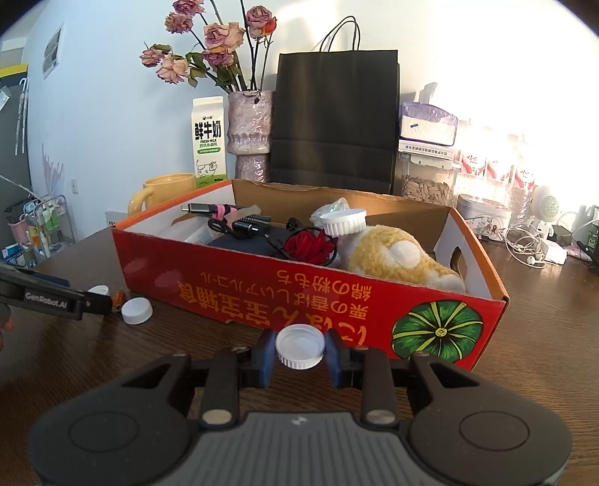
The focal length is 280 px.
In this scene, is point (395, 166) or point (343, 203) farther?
point (395, 166)

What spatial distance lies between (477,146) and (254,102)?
1.572ft

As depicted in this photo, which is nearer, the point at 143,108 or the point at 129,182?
the point at 143,108

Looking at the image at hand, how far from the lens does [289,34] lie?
505 millimetres

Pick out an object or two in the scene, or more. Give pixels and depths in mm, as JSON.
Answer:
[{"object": "black paper bag", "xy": [334, 116], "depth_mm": 478}, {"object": "white bottle cap", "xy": [300, 350], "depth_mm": 134}, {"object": "yellow plush toy", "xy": [396, 257], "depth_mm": 184}, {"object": "red cardboard box", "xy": [261, 295], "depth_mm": 188}]

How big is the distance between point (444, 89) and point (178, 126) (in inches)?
29.91

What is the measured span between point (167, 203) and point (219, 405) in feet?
0.952

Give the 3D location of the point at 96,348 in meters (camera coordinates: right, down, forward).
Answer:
(-0.169, 0.065, 0.180)

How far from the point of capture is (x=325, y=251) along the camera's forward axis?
235 mm

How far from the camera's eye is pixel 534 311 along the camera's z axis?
0.775 ft

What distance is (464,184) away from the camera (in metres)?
0.482

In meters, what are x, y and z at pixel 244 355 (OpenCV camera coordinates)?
(-0.020, 0.031, 0.097)

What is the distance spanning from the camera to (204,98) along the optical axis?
20.29 inches

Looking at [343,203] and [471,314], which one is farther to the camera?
[343,203]

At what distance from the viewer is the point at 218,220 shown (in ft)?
0.850

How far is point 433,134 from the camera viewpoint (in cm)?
39.9

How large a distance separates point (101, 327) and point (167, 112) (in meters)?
0.823

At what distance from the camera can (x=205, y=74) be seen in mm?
488
